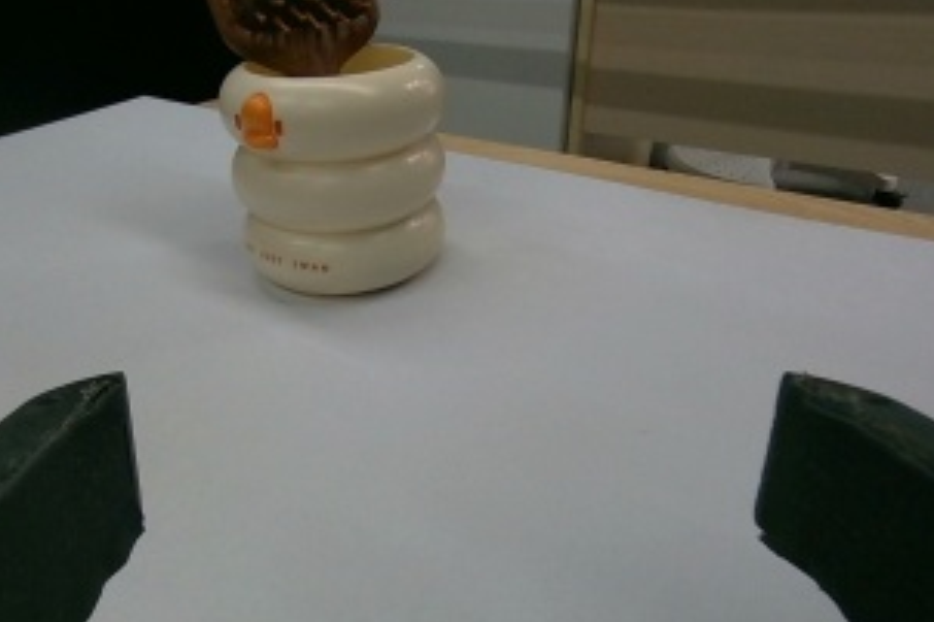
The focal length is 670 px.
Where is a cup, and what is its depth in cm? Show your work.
Position in the image: (338, 168)
Edges: (328, 74), (358, 292)
Span in pixels = sqrt((358 - 328)^2 + (292 - 74)^2) = 220 px
Actual span: about 9.5 cm
Depth = focal length * actual span / span in pixels = 670 * 9.5 / 220 = 28.9 cm
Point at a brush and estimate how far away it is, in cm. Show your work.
Position in the image: (292, 20)
Edges: (221, 30), (375, 30)
Span in pixels = 375 - 221 = 154 px
Actual span: about 7.1 cm
Depth = focal length * actual span / span in pixels = 670 * 7.1 / 154 = 30.9 cm
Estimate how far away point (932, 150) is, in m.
1.15
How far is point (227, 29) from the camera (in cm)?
30.1
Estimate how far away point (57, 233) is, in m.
0.41
